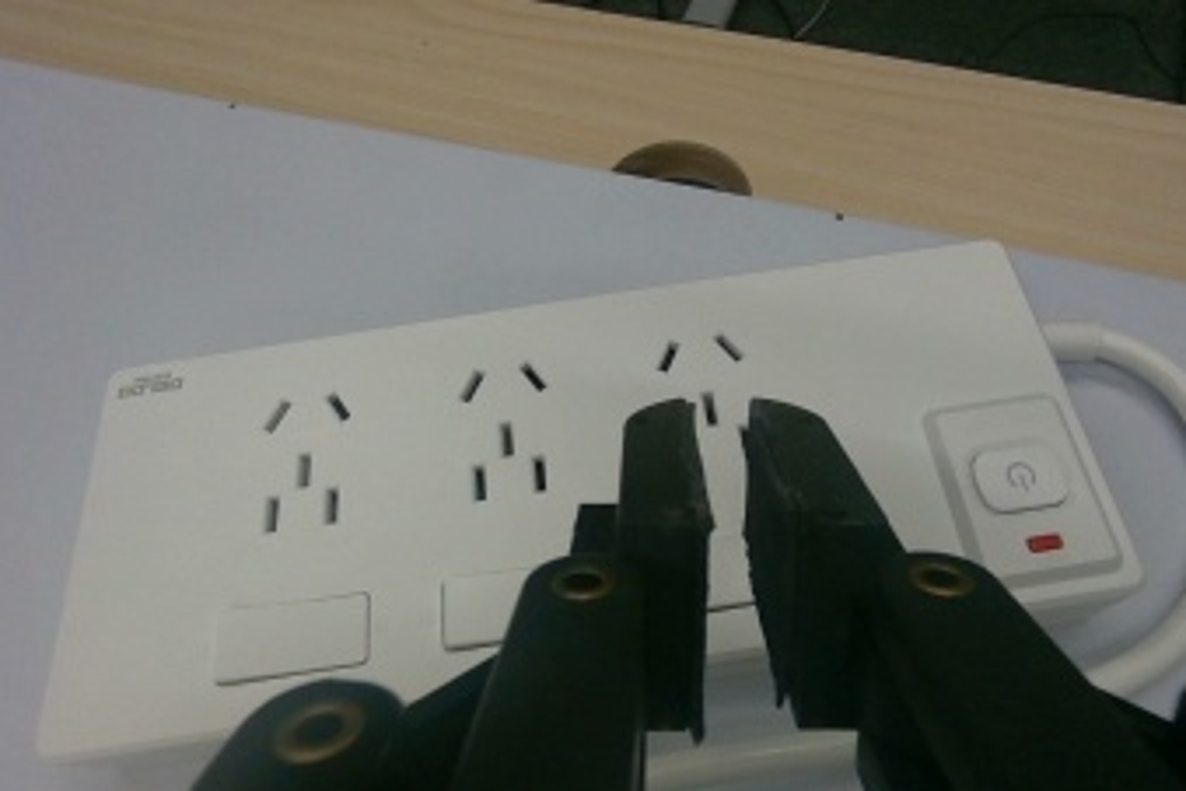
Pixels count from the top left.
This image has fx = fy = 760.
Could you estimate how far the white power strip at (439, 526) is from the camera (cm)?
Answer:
16 cm
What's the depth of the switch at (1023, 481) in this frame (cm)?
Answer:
15 cm
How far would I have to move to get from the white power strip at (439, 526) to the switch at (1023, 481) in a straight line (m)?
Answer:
0.12 m
